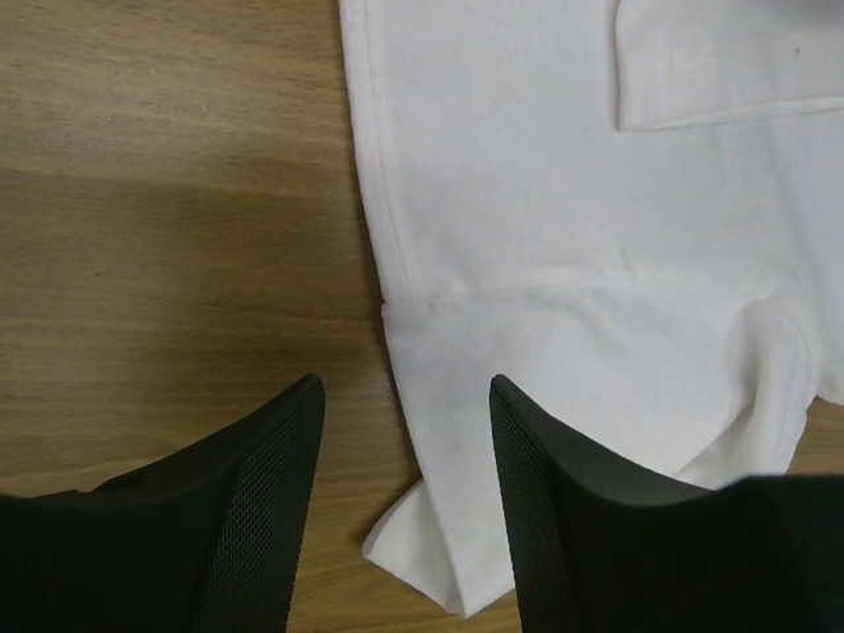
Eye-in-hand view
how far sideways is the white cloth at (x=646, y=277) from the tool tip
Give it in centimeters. right 9.6 centimetres
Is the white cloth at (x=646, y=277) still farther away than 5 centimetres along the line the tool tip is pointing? yes
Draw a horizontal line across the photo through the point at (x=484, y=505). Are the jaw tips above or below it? above
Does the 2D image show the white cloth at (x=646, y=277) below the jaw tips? no
